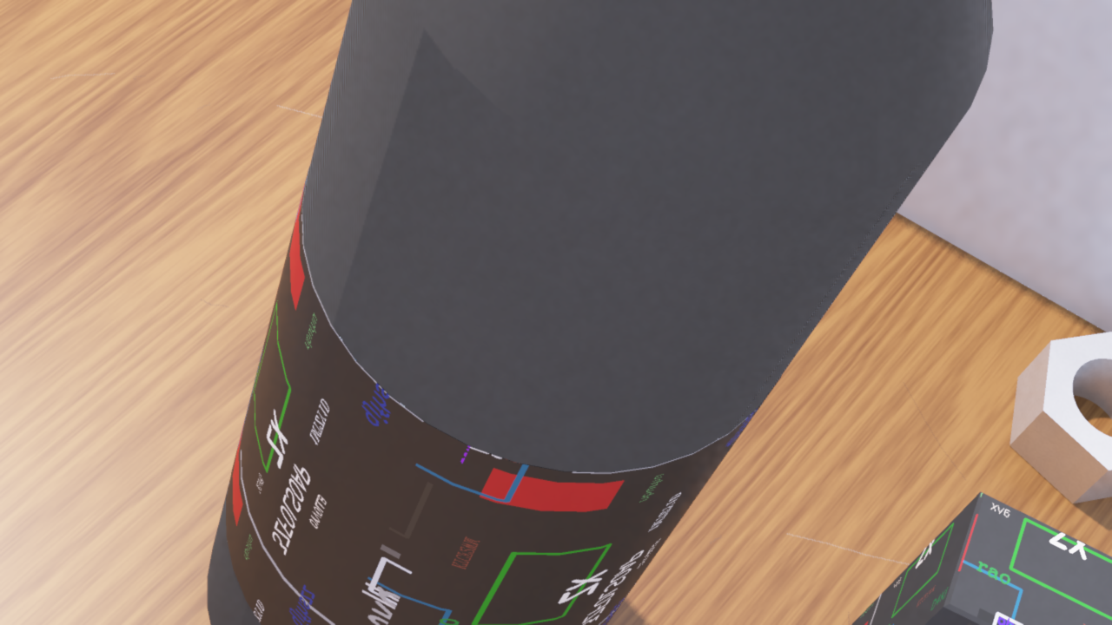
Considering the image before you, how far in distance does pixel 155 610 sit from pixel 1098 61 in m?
0.26

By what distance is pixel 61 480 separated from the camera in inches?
18.34

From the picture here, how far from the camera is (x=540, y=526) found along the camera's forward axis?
0.34 metres

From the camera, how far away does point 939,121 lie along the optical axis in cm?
26.9

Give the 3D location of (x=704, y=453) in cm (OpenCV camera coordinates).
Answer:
(2.5, 2.3, 33.4)

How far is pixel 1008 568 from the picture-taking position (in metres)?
0.42

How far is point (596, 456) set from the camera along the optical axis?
1.041 ft

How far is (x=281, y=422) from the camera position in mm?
363

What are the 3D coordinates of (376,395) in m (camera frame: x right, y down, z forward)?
(-0.029, 0.013, 0.323)

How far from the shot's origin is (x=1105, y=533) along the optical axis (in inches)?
20.89

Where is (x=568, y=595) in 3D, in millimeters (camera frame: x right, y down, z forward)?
(2, 52, 369)

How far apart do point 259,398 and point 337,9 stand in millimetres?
203

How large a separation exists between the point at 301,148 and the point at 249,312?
53mm

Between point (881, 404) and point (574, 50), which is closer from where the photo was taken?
point (574, 50)

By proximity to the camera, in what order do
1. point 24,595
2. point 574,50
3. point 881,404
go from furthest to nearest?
point 881,404, point 24,595, point 574,50

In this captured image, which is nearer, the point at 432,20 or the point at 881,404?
the point at 432,20

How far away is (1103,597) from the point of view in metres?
0.42

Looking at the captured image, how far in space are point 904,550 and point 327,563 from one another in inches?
7.51

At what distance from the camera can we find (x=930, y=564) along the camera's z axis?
442mm

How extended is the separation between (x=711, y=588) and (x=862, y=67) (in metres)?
0.26

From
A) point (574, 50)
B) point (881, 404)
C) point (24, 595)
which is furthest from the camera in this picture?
point (881, 404)

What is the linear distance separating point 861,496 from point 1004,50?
119 mm
